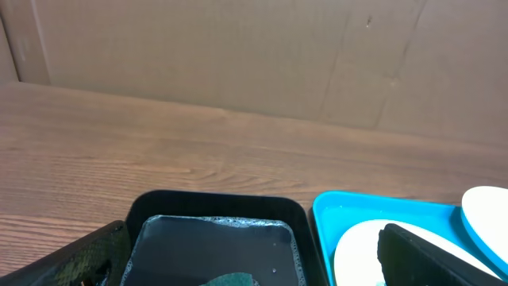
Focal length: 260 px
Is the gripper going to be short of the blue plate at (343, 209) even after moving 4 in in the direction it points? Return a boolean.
true
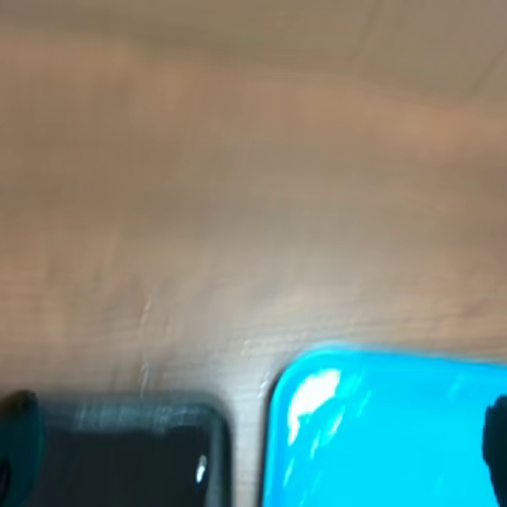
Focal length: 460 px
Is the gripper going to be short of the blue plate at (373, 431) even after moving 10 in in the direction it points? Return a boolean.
false
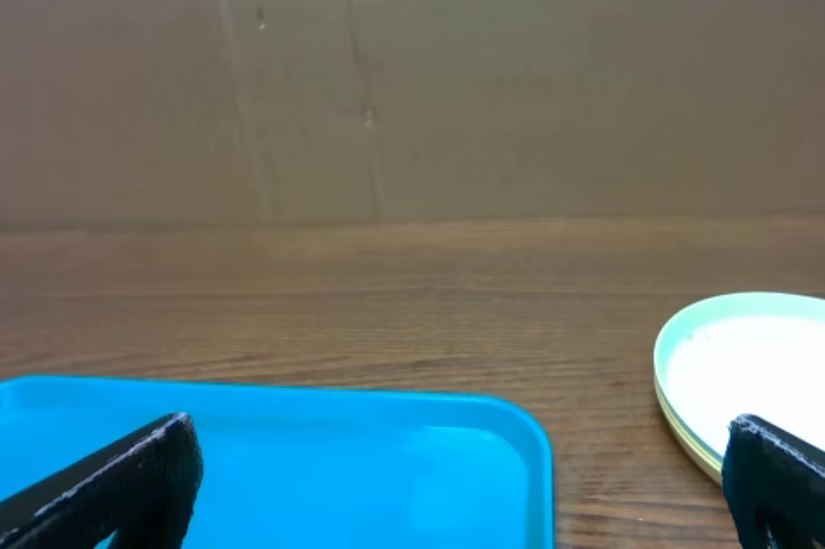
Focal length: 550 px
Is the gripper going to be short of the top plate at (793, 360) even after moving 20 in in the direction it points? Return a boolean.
false
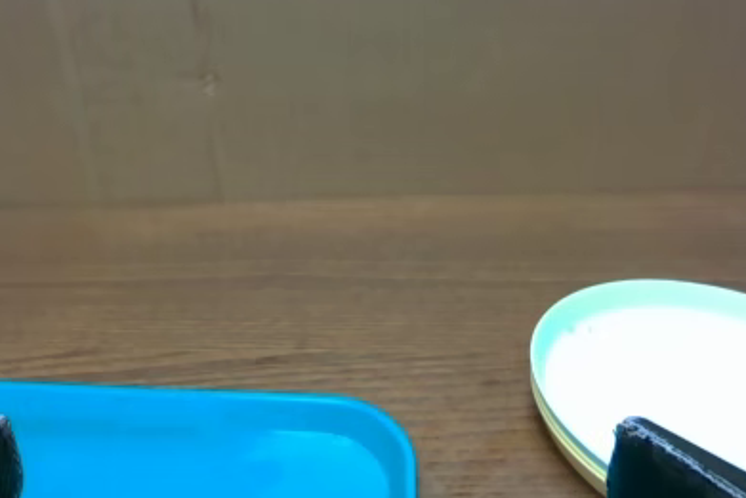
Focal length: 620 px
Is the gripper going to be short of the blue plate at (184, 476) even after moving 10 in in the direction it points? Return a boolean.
false
